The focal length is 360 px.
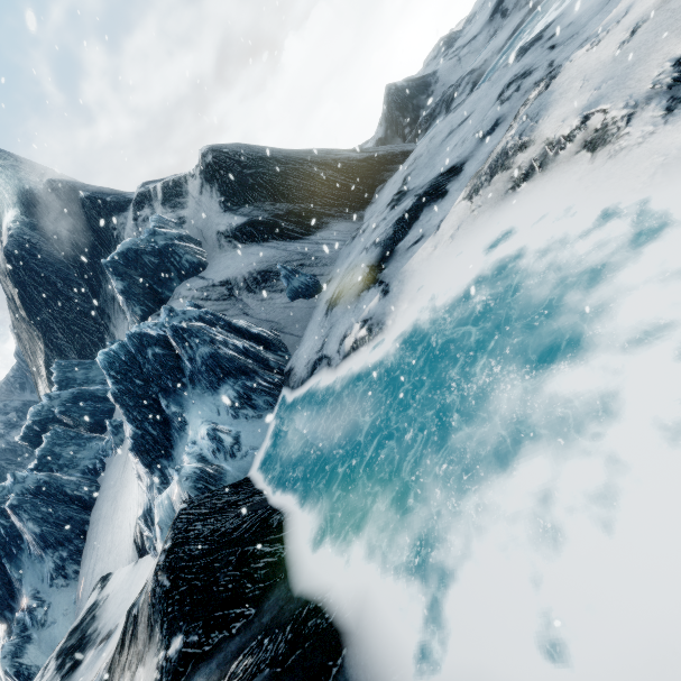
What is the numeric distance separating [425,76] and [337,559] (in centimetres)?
3585

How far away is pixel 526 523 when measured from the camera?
310 centimetres

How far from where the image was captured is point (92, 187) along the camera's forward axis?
34.5 meters

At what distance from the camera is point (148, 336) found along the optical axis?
15.2 m

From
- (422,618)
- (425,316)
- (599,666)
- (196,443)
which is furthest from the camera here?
(196,443)

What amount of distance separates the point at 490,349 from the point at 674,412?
235cm

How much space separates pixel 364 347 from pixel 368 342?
6.7 inches

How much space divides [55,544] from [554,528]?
23555 millimetres

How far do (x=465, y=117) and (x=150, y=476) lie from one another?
17.7 meters

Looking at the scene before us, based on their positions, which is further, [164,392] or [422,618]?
[164,392]

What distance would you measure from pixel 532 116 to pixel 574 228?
3.93 m

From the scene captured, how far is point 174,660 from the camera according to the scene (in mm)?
4782

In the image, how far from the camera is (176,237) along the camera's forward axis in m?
21.7

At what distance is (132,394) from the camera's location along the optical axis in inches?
554

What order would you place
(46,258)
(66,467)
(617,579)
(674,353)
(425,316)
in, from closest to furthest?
(617,579), (674,353), (425,316), (66,467), (46,258)

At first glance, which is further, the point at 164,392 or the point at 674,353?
the point at 164,392

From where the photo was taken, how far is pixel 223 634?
15.5 feet

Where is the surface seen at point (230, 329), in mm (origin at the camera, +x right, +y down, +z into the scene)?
(-4586, -470, 15103)

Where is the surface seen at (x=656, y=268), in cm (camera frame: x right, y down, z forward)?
(316, -72, 353)

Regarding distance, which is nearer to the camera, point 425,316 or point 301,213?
point 425,316

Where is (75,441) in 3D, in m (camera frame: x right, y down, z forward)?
(-17.28, 6.60, 23.74)

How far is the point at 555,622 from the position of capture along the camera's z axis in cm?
250

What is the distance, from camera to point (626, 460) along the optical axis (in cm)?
276
